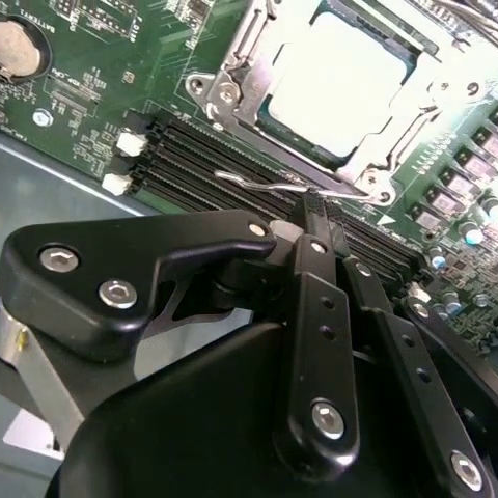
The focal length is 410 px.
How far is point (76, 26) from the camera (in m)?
0.155
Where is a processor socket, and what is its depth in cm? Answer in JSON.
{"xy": [266, 93], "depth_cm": 15.9}
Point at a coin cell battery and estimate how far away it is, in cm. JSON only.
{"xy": [8, 47], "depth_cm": 15.4}
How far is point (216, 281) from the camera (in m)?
0.107
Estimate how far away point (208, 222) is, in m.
0.104
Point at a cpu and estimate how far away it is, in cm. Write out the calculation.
Pixel: (337, 78)
Opposite edges: (305, 137), (373, 39)
Size in pixels = sqrt((373 - 305)^2 + (137 - 39)^2) = 119 px
Actual size: about 4.3 cm
Depth = focal length * actual size / size in pixels = 410 * 4.3 / 119 = 14.8 cm
